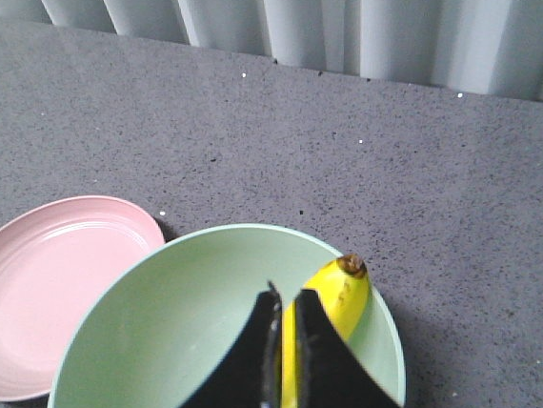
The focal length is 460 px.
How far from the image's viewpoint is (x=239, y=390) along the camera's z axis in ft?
0.240

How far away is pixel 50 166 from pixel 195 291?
311 millimetres

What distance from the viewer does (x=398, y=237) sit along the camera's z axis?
41.8cm

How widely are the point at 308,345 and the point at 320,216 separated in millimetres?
362

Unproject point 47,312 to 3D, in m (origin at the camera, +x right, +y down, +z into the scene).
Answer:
(-0.193, 0.093, 0.411)

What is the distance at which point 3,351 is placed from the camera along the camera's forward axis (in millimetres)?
391

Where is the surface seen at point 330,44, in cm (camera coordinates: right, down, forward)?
(7.5, -20.5, 59.5)

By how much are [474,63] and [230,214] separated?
32.2 centimetres

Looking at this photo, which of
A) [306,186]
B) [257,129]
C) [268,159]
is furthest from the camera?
[257,129]

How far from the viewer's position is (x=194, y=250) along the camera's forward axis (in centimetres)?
32.9

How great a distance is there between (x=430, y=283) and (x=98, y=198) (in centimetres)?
31.8

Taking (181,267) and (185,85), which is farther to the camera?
(185,85)

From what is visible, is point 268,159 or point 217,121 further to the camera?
point 217,121

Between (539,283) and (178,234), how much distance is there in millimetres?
317

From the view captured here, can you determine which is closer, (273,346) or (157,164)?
(273,346)

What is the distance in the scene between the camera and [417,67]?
1.850 ft

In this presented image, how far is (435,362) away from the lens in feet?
1.116

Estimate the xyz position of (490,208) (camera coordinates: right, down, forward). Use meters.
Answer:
(0.200, 0.004, 0.426)

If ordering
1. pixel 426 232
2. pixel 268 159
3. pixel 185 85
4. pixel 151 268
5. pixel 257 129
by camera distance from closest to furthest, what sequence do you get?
pixel 151 268 < pixel 426 232 < pixel 268 159 < pixel 257 129 < pixel 185 85

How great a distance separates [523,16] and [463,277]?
0.272 metres

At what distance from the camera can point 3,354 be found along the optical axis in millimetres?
390

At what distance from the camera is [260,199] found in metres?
0.471

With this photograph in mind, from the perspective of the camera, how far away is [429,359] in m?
0.342
